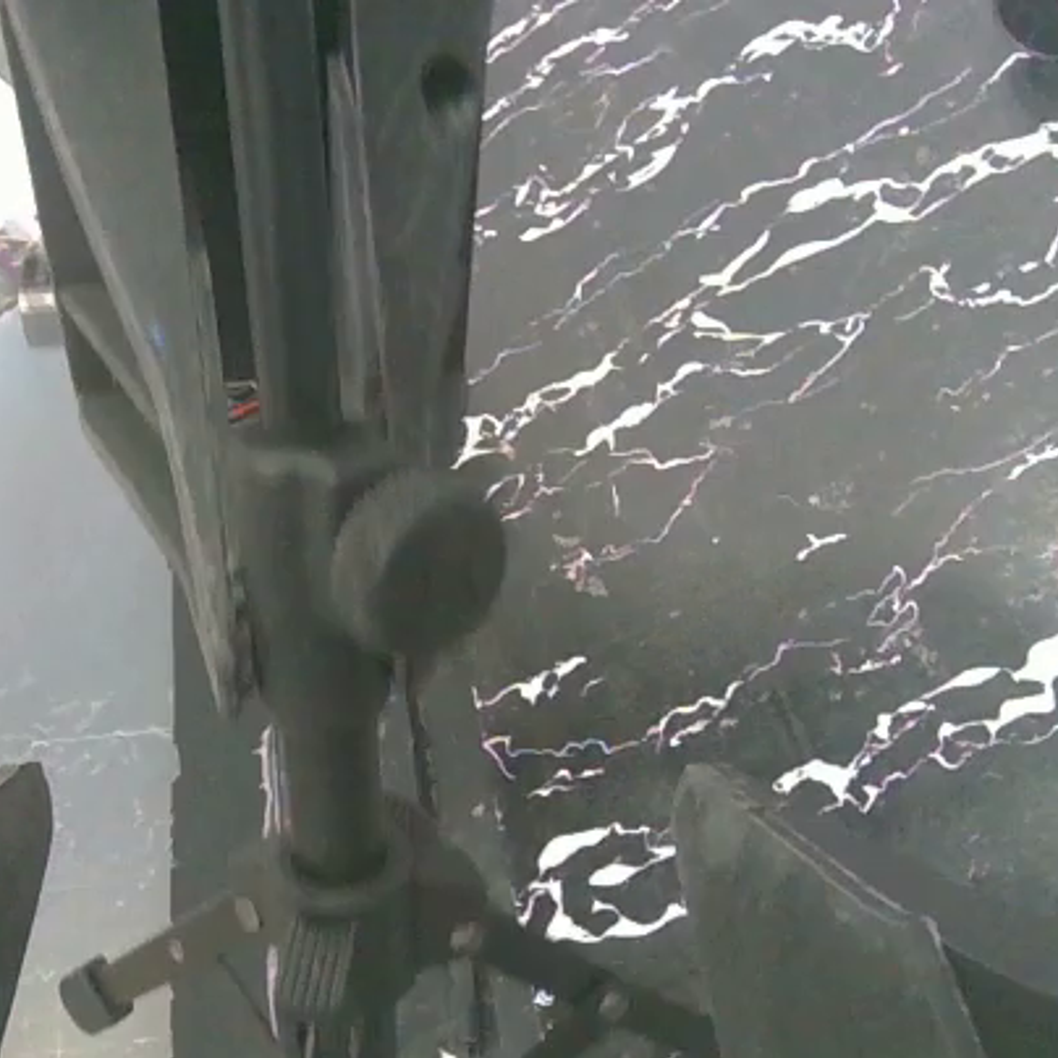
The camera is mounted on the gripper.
A grasp on the small knurled knob at (417, 569) requires a jaw opening of about 0.8in.
The small knurled knob at (417, 569) sits 5.2in from the camera.
